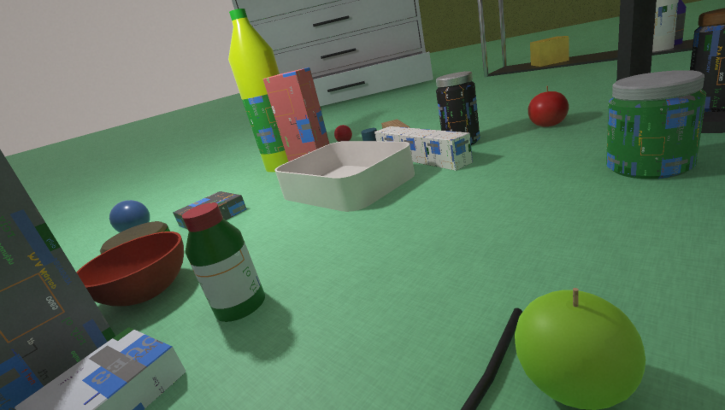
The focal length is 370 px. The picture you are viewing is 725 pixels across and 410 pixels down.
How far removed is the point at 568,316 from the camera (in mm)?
184

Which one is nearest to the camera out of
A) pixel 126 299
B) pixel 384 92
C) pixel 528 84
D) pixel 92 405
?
pixel 92 405

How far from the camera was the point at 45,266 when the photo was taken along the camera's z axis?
0.957 ft

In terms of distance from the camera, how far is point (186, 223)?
309mm

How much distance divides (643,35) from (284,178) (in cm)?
58.0

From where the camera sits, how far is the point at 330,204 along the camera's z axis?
0.522 meters

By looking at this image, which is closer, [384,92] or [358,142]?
[358,142]

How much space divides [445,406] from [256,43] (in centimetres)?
68.6

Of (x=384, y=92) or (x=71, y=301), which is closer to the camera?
(x=71, y=301)

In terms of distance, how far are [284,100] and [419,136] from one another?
0.854 ft

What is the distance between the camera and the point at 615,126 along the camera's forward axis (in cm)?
41.0

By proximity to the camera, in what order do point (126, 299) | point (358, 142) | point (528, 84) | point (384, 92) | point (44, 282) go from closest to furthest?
point (44, 282), point (126, 299), point (358, 142), point (528, 84), point (384, 92)

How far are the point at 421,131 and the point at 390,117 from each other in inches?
17.69

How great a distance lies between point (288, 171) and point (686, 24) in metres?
1.797

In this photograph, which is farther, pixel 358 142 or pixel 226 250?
pixel 358 142

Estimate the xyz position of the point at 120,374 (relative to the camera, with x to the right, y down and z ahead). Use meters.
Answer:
(-0.170, 0.119, 0.259)

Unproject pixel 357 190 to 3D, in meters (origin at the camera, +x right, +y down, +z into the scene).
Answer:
(-0.006, -0.019, 0.492)

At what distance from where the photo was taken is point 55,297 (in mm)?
298

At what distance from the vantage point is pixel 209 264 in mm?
310

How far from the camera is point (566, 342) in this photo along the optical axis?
0.177 meters

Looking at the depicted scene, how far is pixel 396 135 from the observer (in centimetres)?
64.9

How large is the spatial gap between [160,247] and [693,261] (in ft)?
1.728

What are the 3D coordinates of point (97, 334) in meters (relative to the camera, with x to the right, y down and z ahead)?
(-0.231, 0.113, 0.323)
